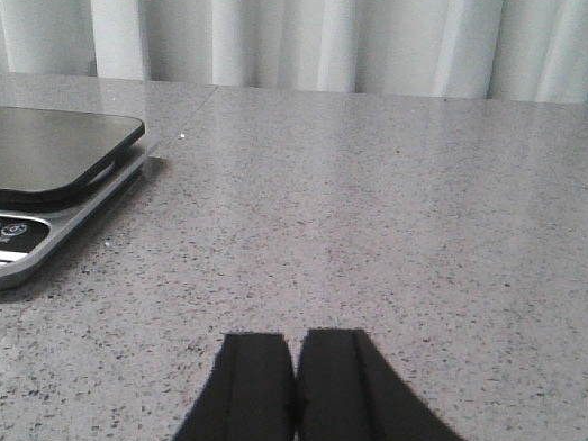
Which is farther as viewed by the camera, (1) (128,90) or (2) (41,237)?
(1) (128,90)

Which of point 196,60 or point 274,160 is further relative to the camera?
point 196,60

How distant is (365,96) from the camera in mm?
666

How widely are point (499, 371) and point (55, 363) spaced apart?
0.188 metres

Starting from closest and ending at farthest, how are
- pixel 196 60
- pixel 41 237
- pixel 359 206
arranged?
pixel 41 237 < pixel 359 206 < pixel 196 60

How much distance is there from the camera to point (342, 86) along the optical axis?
26.95 inches

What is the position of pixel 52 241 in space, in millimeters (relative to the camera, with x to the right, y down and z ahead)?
(-124, 11, 282)

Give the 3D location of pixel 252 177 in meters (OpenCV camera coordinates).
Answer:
(-0.032, -0.033, 0.424)

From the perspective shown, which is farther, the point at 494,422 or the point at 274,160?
the point at 274,160

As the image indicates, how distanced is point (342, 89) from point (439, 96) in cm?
11.8

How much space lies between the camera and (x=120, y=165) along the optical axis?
0.372 metres

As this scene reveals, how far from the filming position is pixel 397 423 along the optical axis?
76 millimetres

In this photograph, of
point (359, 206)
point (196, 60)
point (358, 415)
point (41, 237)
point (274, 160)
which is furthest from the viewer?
point (196, 60)

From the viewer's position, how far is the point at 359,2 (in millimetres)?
646

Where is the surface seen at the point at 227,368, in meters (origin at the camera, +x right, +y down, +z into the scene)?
(-0.011, 0.025, 0.093)

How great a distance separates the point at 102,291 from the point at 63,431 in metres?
0.089

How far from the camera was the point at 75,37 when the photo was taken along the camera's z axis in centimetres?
71.4

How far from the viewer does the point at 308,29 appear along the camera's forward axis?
674 mm

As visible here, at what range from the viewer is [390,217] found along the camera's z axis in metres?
0.372

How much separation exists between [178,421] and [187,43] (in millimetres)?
576

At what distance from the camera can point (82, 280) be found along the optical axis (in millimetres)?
287

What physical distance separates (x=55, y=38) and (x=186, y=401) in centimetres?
62.9

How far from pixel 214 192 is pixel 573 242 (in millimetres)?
238
